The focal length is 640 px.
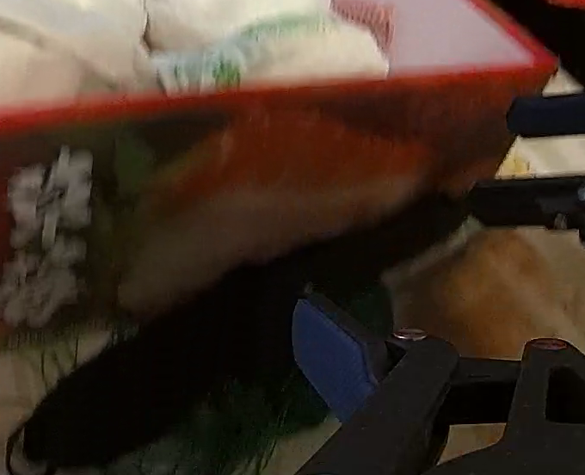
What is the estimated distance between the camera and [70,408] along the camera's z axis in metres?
0.226

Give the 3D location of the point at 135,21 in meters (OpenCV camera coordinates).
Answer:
(-0.080, -0.112, 0.313)

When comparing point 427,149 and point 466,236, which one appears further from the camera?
point 466,236

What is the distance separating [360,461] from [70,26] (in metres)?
0.217

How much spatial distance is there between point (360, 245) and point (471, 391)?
191 mm

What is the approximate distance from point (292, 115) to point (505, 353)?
0.159m

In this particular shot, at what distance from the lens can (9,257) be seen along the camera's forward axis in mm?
201

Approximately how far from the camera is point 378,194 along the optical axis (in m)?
0.287

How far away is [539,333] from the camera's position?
297 millimetres

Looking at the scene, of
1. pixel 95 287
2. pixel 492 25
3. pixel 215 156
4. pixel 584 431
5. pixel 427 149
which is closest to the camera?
pixel 584 431

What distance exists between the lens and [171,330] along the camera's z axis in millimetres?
262

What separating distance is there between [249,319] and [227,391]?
3.0 cm

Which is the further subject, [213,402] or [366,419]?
[213,402]

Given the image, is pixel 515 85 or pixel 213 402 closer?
pixel 213 402

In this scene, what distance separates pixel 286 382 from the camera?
254mm

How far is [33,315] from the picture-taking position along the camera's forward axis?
234 mm

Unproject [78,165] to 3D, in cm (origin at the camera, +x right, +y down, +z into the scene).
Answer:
(-6.4, -2.1, 18.4)

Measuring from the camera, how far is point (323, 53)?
31.5 cm

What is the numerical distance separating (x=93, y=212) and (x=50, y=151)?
0.033 meters

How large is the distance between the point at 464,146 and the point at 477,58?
0.061 m

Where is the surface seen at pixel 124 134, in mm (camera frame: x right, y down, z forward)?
(-50, -30, 184)

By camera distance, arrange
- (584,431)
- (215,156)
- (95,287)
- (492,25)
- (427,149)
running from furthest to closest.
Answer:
(492,25) > (427,149) > (95,287) > (215,156) > (584,431)

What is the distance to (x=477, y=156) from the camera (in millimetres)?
310
